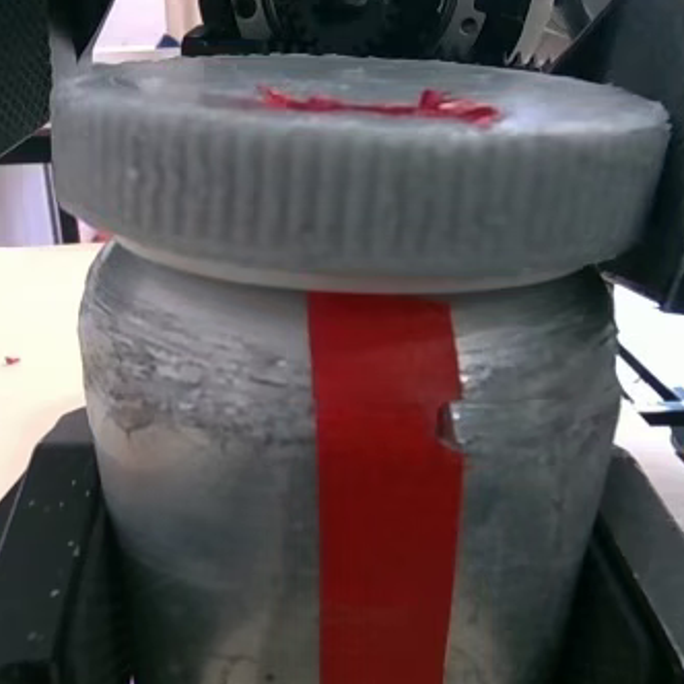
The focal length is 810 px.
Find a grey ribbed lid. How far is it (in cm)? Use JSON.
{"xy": [174, 155], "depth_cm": 5.5}
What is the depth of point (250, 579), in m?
0.062
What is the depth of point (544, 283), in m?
0.060
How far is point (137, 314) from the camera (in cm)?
6.1
